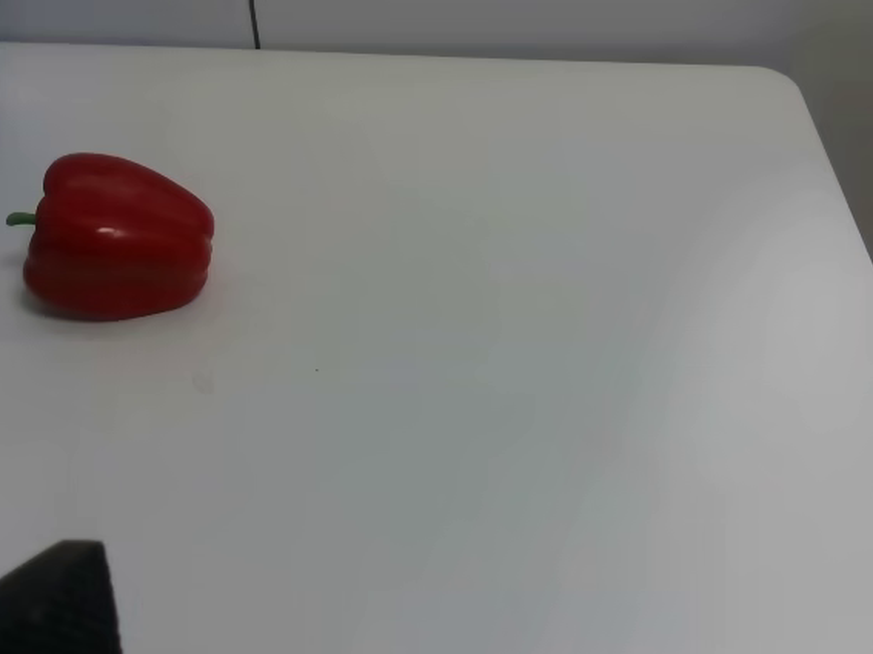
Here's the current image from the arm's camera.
Input: Does the bell pepper appear on the left or right relative to the tool tip?
A. right B. left
Output: B. left
Input: How far must you still advance to be level with the bell pepper?
A. 34.8 cm B. 21.1 cm
Output: A. 34.8 cm
